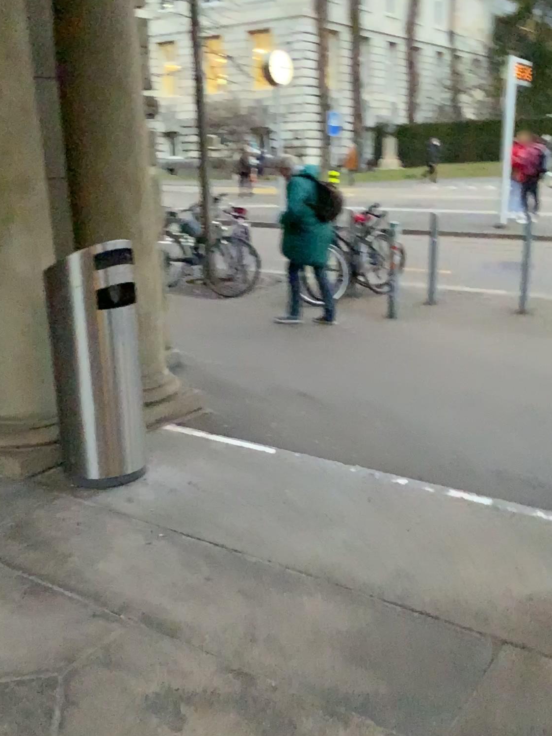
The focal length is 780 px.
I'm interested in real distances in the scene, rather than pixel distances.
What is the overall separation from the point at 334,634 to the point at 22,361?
195cm

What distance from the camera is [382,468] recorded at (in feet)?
12.8

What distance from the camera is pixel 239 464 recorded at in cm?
357

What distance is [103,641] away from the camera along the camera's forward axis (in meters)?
2.27

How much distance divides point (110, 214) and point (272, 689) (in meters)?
2.59

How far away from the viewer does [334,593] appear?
2.49 meters

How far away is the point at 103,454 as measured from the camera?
338cm

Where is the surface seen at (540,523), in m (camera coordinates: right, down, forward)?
(1.00, 0.59, 2.94)

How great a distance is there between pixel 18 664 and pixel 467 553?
59.4 inches

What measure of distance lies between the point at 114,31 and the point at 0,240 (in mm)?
1134

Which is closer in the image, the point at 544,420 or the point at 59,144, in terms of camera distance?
the point at 59,144

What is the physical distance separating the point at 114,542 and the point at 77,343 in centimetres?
86

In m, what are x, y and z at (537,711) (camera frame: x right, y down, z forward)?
(0.65, 0.86, 1.93)

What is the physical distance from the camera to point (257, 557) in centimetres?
274

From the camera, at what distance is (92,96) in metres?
3.75

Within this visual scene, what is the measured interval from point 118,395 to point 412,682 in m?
1.82

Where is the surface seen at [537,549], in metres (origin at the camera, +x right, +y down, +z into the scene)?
(0.92, 0.64, 2.74)

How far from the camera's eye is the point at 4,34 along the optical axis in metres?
3.22

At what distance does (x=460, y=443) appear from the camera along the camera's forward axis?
13.8 feet
